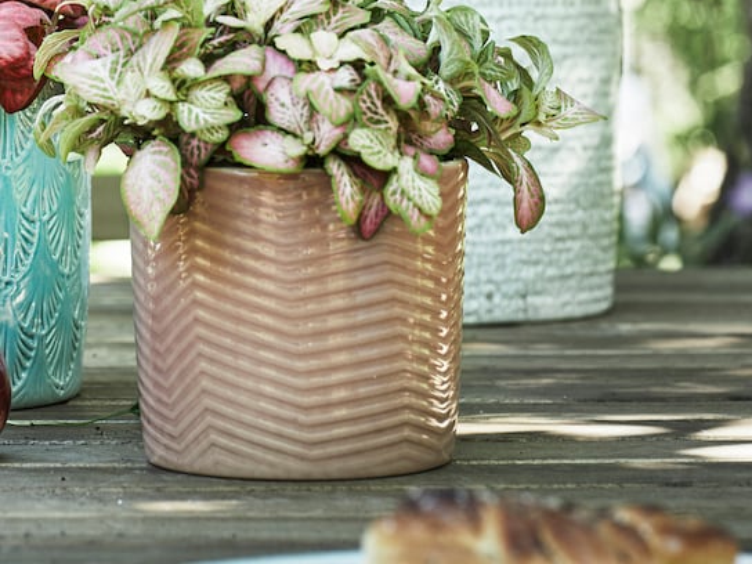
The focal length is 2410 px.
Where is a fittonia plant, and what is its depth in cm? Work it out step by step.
Location: (297, 87)
Edge pixels: (36, 67), (596, 116)
Size in pixels = sqrt((596 - 36)^2 + (116 - 67)^2) = 562 px
Actual size: about 20.4 cm
Distance = focal length * actual size / size in pixels = 2410 * 20.4 / 562 = 87.5 cm
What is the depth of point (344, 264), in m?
0.87
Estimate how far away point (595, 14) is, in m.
1.26
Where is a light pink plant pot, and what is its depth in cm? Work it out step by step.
Location: (297, 333)
Edge pixels: (137, 328), (458, 339)
Size in pixels = sqrt((458 - 137)^2 + (339 - 328)^2) = 321 px
Actual size: about 11.6 cm
Distance = focal length * actual size / size in pixels = 2410 * 11.6 / 321 = 87.1 cm
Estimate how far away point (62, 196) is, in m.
1.01
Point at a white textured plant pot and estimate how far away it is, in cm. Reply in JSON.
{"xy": [564, 163], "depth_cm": 125.2}
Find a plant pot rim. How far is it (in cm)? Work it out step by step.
Location: (302, 172)
Edge pixels: (205, 172), (467, 163)
Size in pixels = sqrt((467 - 205)^2 + (172 - 163)^2) = 262 px
Actual size: about 9.5 cm
Distance = focal length * actual size / size in pixels = 2410 * 9.5 / 262 = 87.4 cm
